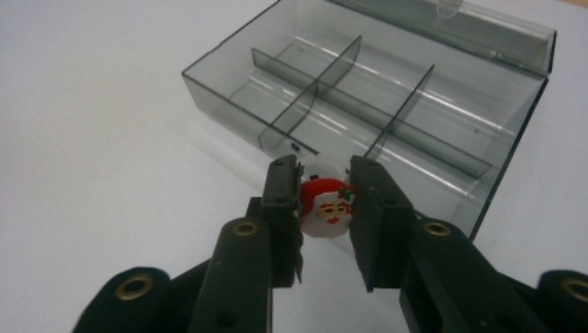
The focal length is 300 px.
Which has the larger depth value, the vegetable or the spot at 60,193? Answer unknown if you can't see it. unknown
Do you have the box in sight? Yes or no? yes
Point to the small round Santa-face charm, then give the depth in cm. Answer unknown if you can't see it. 325,206, 9.0cm
